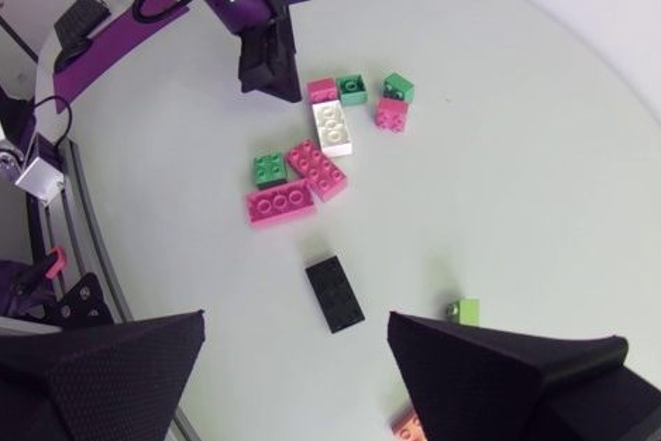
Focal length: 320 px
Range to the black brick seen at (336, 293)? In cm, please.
Maybe 27.5 centimetres.

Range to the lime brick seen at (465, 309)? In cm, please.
Maybe 23.9 centimetres.

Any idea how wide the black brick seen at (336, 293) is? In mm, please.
Just about 32 millimetres.

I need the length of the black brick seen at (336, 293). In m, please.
That's around 0.066 metres.

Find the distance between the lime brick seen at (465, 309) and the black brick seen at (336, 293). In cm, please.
Roughly 11.4 centimetres.

